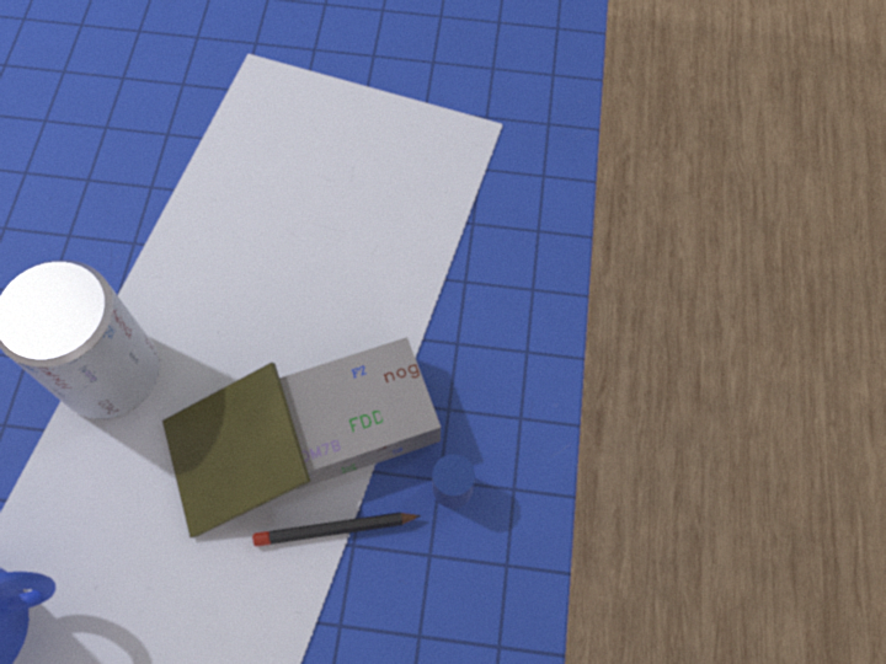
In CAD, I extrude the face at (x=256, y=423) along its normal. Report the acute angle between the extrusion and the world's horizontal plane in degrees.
66
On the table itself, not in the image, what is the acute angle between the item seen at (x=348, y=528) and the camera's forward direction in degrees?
80
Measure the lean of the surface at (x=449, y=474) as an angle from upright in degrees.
90
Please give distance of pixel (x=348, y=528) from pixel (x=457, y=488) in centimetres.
8.0
